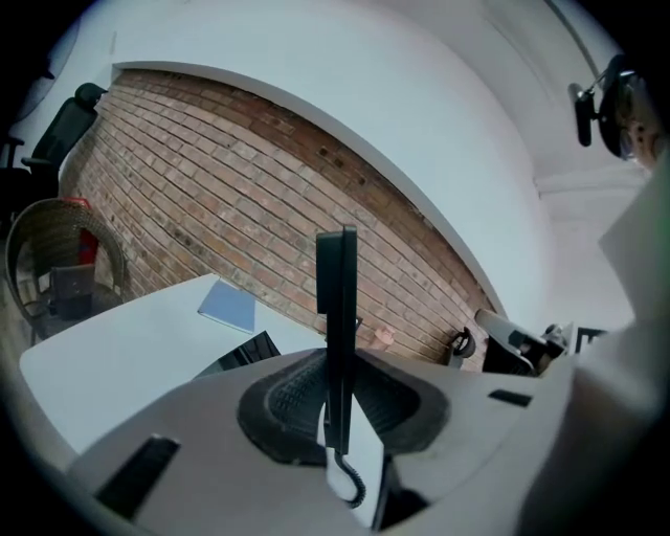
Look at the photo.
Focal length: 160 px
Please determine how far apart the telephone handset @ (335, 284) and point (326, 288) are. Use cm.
0.6
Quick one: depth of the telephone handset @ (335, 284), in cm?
9.4
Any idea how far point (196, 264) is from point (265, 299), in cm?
30.5
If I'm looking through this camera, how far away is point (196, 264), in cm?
48.2
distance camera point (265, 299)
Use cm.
56.0
